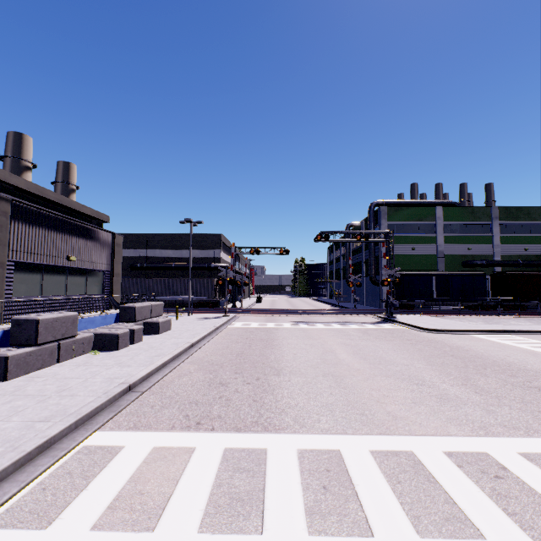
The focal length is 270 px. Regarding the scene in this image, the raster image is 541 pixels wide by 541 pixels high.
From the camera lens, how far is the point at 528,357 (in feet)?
40.9

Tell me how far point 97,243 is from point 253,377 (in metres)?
13.3

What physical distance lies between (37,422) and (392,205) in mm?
43926

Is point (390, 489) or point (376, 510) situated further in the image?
point (390, 489)

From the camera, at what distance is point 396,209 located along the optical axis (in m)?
39.7

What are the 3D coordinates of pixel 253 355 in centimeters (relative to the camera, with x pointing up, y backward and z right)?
(-397, -1264, -81)

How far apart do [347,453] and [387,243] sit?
26.9m

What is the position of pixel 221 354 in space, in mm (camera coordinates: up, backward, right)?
(-3969, -12766, -2294)

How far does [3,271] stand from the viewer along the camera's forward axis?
10578mm

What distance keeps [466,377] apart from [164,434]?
395 inches

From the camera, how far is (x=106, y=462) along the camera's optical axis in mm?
4836

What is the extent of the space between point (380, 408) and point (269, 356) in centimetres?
617

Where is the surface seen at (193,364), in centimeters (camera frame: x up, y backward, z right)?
(-385, -1105, -313)

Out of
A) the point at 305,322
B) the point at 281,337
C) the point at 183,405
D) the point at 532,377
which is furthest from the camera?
the point at 305,322

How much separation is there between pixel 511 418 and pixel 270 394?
6.05 meters

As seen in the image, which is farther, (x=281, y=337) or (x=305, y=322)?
(x=305, y=322)

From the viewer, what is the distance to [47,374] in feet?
29.0

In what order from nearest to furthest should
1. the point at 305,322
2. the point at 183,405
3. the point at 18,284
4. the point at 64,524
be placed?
1. the point at 64,524
2. the point at 183,405
3. the point at 18,284
4. the point at 305,322

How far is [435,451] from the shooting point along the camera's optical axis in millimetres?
5219

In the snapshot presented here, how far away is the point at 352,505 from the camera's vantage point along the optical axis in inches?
154

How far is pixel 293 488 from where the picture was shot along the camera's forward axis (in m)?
4.25

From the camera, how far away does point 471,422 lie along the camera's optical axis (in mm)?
6391

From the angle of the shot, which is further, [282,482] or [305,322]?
[305,322]
